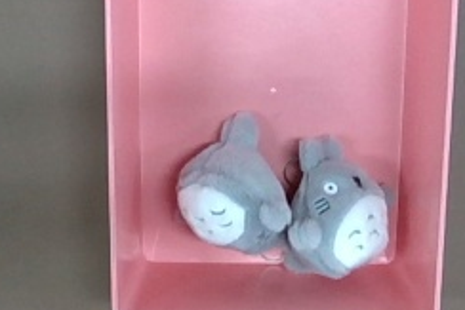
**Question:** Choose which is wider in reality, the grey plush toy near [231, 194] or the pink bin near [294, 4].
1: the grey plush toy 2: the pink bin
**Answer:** 2: the pink bin

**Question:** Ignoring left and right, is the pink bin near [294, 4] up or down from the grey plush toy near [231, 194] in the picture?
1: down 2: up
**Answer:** 2: up

